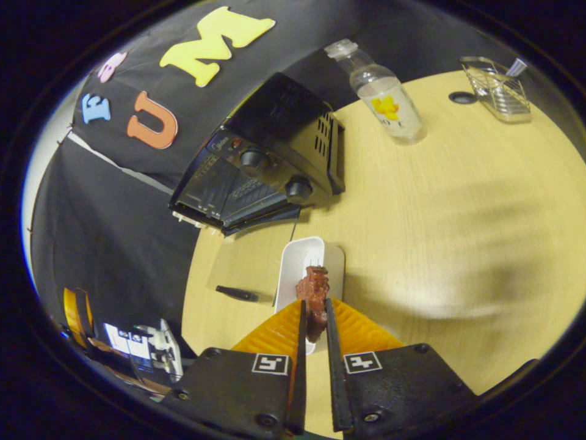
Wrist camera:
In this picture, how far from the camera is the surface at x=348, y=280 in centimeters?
Around 21.7 centimeters
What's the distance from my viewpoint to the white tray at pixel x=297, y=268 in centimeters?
Around 24.6 centimeters
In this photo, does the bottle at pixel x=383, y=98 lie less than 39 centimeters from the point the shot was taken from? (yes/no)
Yes
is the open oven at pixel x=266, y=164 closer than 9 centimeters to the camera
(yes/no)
No
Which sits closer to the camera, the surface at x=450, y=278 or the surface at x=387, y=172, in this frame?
The surface at x=450, y=278
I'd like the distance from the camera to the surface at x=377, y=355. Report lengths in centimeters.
Around 5.9 centimeters
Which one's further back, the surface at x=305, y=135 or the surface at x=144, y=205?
The surface at x=144, y=205
